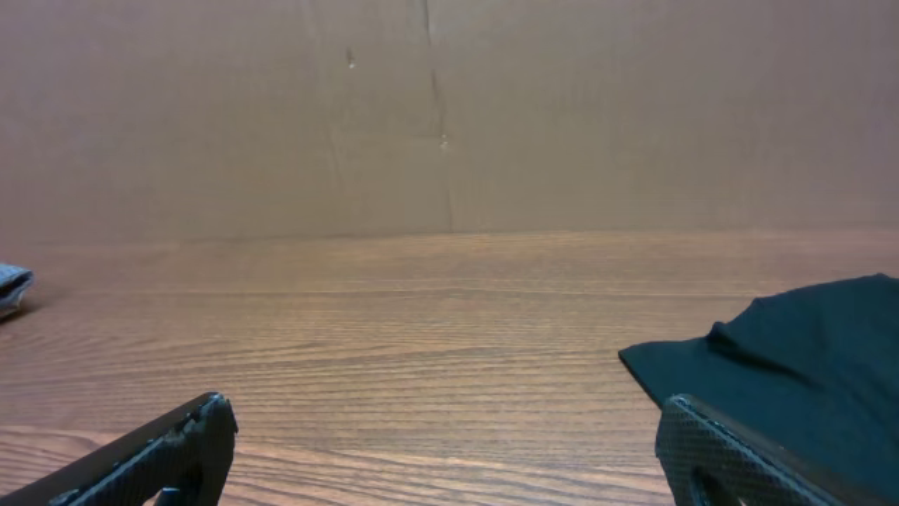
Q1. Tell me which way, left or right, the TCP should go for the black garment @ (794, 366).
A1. Right

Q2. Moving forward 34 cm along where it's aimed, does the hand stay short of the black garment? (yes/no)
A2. No

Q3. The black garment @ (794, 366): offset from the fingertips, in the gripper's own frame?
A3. 25.9 cm right, 14.7 cm down, 20.1 cm forward

